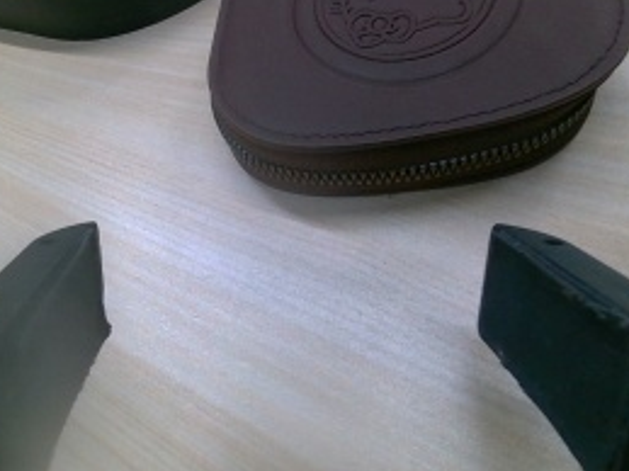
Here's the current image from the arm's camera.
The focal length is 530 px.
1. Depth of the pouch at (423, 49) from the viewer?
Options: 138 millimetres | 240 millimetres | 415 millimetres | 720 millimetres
138 millimetres
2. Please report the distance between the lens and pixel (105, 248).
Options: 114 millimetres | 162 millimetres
162 millimetres
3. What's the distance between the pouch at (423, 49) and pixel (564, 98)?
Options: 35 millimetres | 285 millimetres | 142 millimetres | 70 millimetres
35 millimetres
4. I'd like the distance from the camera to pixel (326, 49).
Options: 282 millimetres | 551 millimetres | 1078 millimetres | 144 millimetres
144 millimetres
